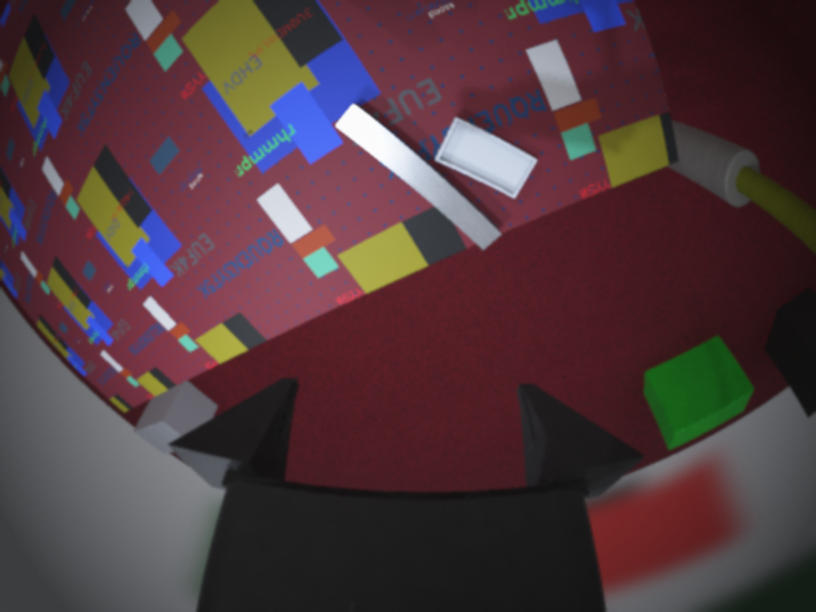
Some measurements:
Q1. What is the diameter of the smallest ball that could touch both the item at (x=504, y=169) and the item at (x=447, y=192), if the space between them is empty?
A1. 8 millimetres

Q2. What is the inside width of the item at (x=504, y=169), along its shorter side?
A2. 47 millimetres

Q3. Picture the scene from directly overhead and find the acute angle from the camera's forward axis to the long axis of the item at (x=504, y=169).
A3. 70 degrees

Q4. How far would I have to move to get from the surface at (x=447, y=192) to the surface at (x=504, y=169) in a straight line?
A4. 72 millimetres

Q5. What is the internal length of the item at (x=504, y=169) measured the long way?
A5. 94 millimetres

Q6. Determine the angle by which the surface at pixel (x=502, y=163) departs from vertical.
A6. 90 degrees

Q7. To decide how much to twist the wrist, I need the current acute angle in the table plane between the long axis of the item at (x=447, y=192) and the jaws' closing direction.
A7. 41 degrees

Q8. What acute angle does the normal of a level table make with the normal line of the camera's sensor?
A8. 38 degrees

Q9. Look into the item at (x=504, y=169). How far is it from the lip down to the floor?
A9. 9 millimetres

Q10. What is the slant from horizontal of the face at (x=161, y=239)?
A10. 0 degrees

